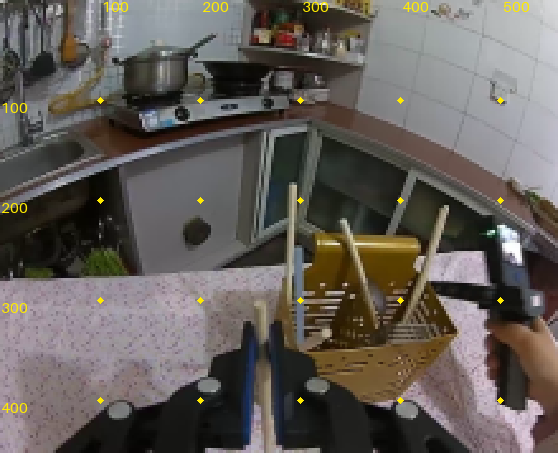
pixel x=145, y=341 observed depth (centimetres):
29.1
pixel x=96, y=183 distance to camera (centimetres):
85.2
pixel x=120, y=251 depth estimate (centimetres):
97.4
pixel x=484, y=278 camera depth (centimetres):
49.0
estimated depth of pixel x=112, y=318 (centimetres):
30.7
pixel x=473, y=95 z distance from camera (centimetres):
120.6
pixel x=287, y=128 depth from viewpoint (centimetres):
123.3
